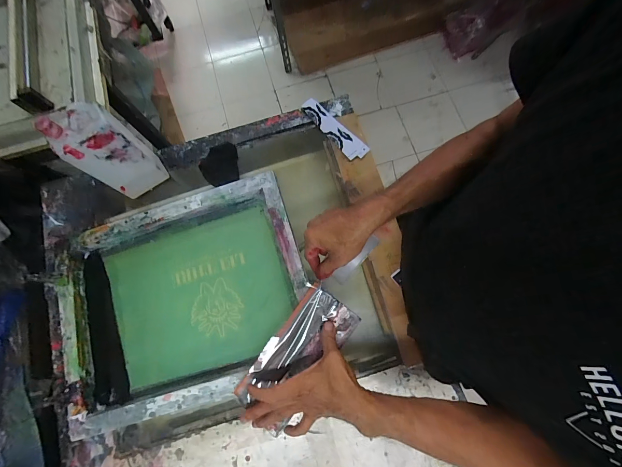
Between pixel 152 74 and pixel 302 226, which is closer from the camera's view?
pixel 302 226

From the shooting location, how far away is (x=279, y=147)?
2.165ft

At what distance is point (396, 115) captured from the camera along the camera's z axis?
1511mm

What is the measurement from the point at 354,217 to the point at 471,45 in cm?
166.1

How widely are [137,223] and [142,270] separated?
97 mm

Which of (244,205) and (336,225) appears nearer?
(336,225)

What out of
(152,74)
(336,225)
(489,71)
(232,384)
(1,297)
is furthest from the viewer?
(489,71)

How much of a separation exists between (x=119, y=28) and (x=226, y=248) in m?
1.25

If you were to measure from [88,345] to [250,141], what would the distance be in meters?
0.50

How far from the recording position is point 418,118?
1499 mm

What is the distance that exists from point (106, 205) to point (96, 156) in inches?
7.06

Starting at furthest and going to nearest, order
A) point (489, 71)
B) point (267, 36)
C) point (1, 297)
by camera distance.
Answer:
point (267, 36)
point (489, 71)
point (1, 297)

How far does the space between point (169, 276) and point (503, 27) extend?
73.96 inches

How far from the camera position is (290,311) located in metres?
0.52

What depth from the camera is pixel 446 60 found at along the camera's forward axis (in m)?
1.56

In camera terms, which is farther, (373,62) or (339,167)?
(373,62)

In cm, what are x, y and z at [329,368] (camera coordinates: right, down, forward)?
(2.5, 18.4, 40.1)

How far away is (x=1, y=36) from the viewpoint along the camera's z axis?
0.74 metres

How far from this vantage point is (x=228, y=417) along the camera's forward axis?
529 mm

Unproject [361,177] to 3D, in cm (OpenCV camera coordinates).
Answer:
(10.6, -11.8, 62.1)

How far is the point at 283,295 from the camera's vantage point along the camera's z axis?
0.53m

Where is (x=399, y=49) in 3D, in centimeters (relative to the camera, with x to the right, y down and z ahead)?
(47.7, -99.1, 157.9)

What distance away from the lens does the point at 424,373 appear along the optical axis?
1.736ft
